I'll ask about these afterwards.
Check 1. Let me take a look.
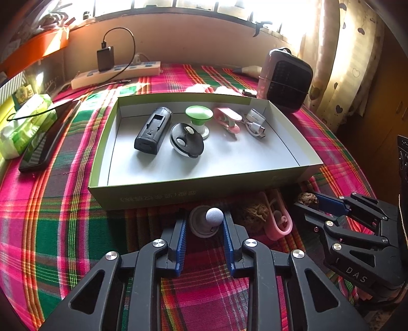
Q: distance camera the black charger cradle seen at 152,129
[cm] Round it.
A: 16 centimeters
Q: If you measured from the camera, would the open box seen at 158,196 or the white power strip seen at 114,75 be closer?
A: the open box
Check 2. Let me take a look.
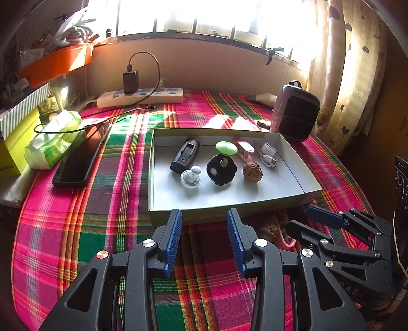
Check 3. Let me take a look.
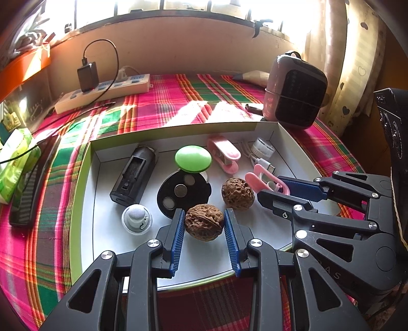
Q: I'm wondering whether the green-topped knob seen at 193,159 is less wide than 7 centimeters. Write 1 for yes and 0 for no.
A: 1
